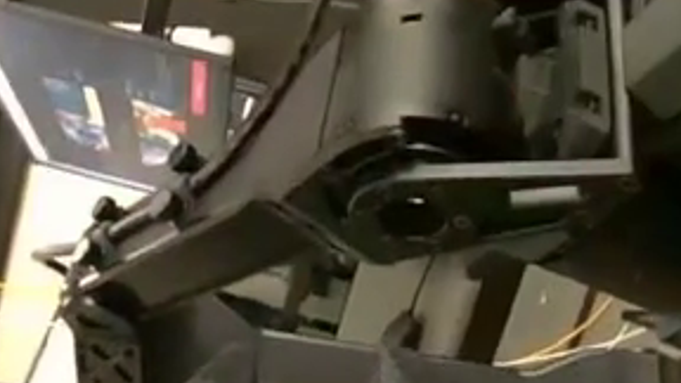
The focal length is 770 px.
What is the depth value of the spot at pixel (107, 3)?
approximately 292.7 centimetres
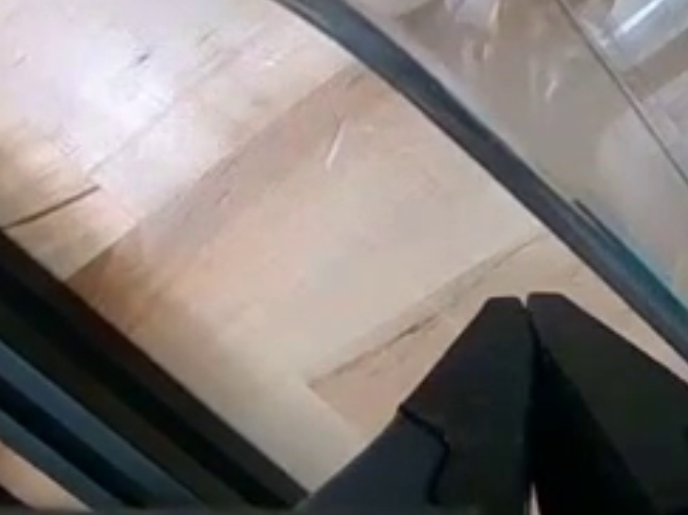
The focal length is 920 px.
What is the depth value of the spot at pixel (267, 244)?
approximately 16.5 centimetres
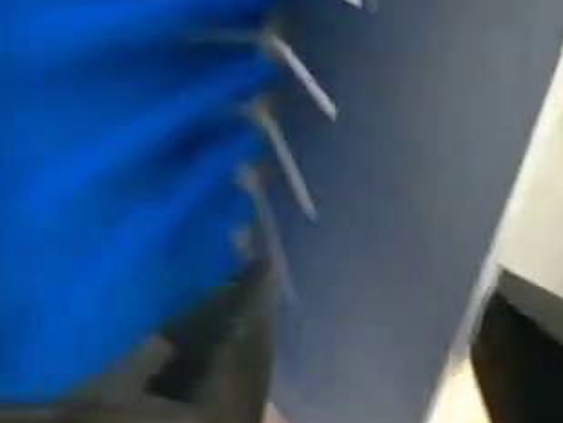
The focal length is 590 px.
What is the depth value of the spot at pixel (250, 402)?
approximately 8.6 centimetres
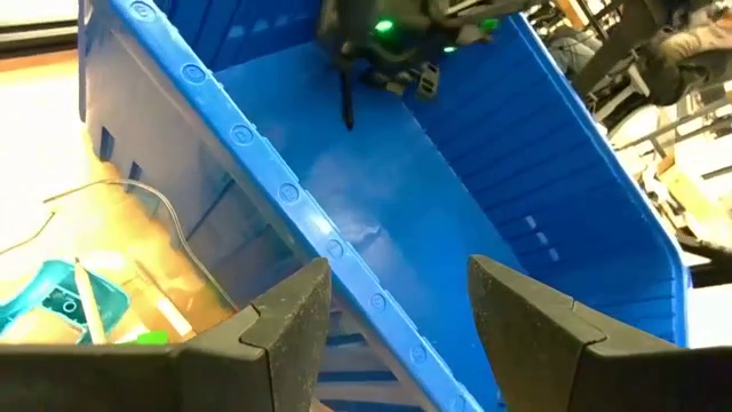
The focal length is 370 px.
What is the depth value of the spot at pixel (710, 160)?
approximately 335.1 centimetres
